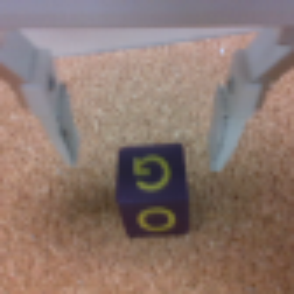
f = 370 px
**Could you tell me whether the purple block would fit into a gap 80 mm wide? (Y/N)**
Y

**Give the depth of the purple block relative to the camera. No need to be exact.**
176 mm

